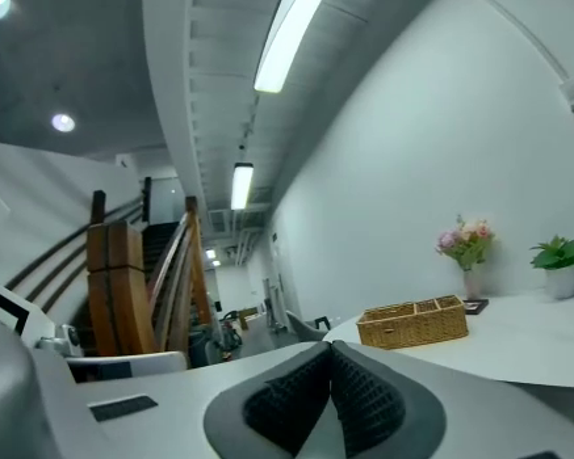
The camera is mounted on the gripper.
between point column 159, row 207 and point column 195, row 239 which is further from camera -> point column 159, row 207
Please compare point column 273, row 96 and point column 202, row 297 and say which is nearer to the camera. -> point column 273, row 96
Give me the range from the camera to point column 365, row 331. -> 1.7 ft
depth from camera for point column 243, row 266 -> 16.1 ft
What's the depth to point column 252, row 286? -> 15.8 ft
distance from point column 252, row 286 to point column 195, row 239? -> 8.0 ft
